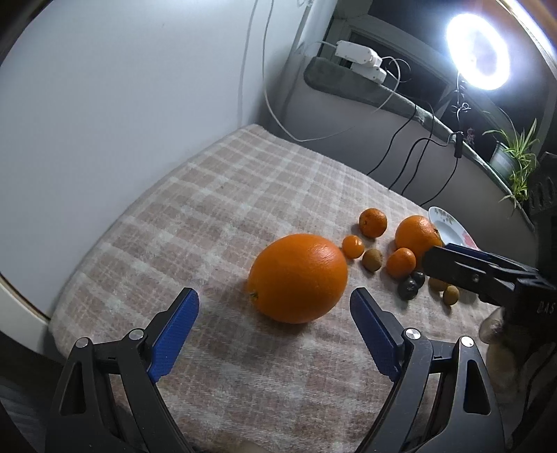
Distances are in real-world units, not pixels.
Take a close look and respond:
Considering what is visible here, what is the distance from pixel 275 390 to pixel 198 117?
12.20 inches

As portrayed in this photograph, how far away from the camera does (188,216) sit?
0.662 feet

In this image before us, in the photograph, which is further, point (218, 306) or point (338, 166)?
point (338, 166)

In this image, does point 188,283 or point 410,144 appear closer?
point 188,283

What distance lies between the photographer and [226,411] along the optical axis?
99mm

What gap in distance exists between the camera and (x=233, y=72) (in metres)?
0.25

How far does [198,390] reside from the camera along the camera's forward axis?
0.10m

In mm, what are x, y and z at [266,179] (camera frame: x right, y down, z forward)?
(-12, -71, 286)

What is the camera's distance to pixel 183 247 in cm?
17.7

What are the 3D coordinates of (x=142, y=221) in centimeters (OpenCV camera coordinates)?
(-12.9, -1.1, 18.1)

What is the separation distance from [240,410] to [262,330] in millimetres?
63

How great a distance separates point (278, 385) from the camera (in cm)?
12.0

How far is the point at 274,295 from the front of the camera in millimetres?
128

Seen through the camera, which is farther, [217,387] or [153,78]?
[153,78]

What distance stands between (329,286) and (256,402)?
94 mm

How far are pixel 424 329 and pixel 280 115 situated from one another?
0.57 metres

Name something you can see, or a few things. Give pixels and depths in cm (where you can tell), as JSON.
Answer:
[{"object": "ring light", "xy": [478, 51]}, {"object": "big orange", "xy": [298, 278], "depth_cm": 12.6}, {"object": "potted plant", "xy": [515, 164]}, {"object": "white wall", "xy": [122, 105], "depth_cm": 12.6}]

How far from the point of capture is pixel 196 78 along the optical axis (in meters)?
0.20
